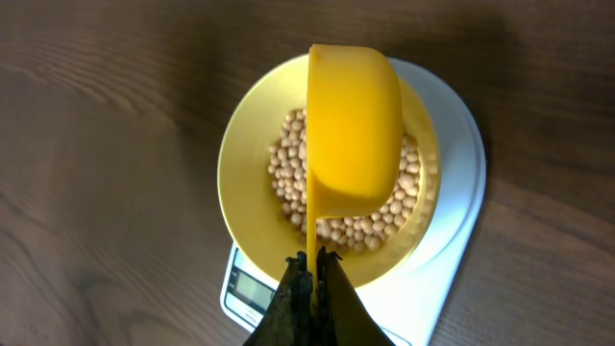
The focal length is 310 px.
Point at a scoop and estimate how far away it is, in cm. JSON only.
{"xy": [356, 124], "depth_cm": 9.4}
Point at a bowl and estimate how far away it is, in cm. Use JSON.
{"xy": [265, 236], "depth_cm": 18.2}
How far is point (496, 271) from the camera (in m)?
0.186
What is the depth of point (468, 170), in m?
0.166
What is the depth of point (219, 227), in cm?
28.5
